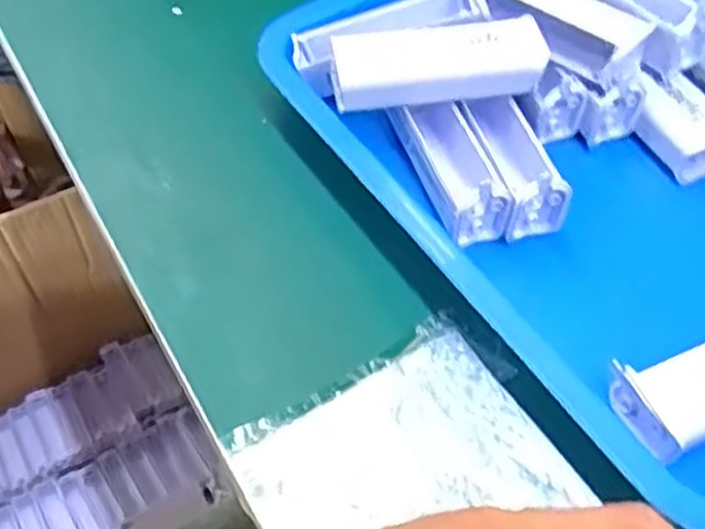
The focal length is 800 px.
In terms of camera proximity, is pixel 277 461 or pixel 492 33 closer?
pixel 277 461

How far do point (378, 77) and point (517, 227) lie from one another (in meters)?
0.10

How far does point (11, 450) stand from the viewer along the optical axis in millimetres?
1022

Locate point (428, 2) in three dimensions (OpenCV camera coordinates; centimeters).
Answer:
(4.0, -13.7, 42.2)

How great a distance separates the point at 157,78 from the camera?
88.6 cm

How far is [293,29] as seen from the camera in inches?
17.07

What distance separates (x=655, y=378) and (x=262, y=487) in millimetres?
162

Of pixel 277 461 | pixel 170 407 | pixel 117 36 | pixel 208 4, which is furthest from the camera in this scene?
pixel 170 407

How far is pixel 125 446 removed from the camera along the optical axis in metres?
1.01

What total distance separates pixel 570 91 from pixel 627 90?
2.9 centimetres

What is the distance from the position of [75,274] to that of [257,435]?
0.57 m

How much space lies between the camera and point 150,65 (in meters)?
0.87

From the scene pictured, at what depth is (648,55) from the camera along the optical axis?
1.394 ft

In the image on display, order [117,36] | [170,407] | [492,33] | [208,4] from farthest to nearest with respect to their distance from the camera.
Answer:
[170,407], [117,36], [208,4], [492,33]

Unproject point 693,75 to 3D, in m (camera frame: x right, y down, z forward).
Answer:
(0.180, -0.100, 0.435)

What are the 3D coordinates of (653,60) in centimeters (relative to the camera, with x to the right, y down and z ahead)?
(15.6, -10.6, 42.6)

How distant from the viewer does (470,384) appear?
34.9 cm

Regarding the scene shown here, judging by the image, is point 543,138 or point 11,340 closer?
point 543,138

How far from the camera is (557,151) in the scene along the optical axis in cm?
43.5

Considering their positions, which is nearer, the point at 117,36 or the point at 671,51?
the point at 671,51

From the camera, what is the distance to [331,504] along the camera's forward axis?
1.064ft

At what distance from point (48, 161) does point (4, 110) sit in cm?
13.7

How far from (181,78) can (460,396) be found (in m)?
0.61
